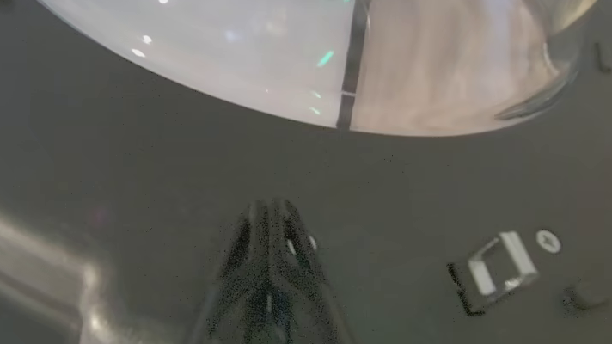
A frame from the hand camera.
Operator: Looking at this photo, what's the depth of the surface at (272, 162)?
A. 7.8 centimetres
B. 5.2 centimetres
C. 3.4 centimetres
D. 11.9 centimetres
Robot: D.
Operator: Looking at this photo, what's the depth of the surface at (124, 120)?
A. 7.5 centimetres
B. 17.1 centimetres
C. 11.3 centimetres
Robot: C.
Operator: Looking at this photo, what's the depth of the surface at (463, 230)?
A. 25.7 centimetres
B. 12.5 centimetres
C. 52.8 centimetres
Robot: B.
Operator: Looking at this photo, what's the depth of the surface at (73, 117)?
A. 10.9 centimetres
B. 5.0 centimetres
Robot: A.
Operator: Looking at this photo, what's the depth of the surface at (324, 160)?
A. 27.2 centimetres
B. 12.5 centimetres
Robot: B.
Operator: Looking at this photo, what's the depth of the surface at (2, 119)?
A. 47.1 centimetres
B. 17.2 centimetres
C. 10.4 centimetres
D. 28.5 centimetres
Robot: C.
